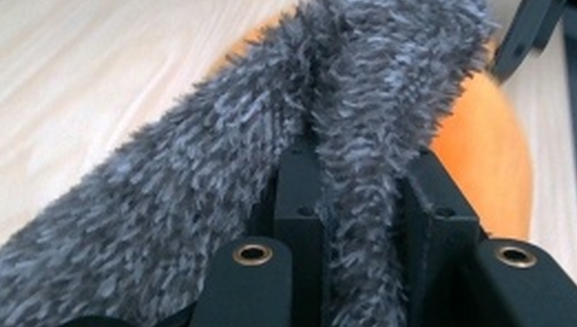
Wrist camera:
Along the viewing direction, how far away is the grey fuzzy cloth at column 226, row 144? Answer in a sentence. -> Its depth is about 9.0 cm.
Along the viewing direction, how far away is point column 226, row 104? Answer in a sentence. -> Its depth is about 9.3 cm.
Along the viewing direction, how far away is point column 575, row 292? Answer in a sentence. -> Its depth is about 6.2 cm.
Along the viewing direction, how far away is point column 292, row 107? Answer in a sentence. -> Its depth is about 9.6 cm.
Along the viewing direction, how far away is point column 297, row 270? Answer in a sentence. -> Its depth is about 7.8 cm.
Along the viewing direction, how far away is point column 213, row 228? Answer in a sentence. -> Its depth is about 8.8 cm.
